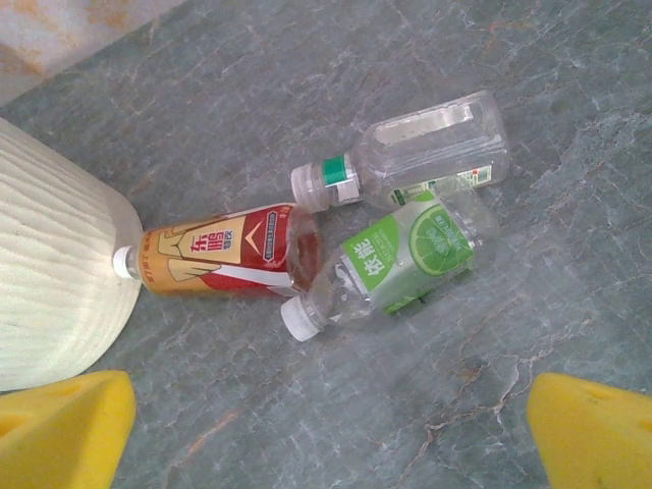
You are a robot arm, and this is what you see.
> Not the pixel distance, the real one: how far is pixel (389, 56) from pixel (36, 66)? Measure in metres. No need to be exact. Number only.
0.49
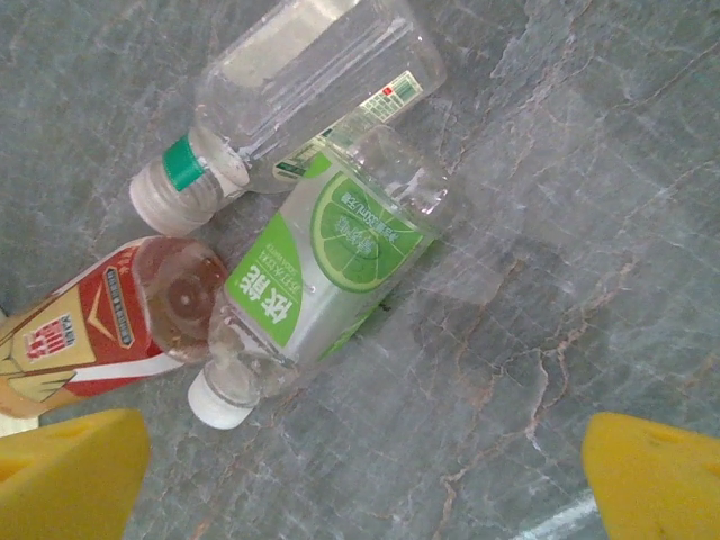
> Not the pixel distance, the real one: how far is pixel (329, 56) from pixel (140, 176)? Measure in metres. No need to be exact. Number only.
0.12
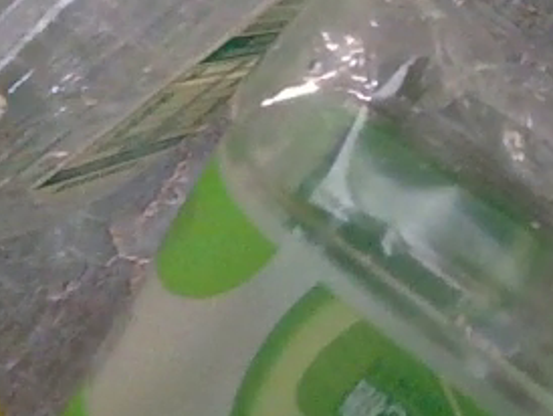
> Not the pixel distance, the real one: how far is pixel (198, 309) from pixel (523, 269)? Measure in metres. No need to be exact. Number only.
0.03
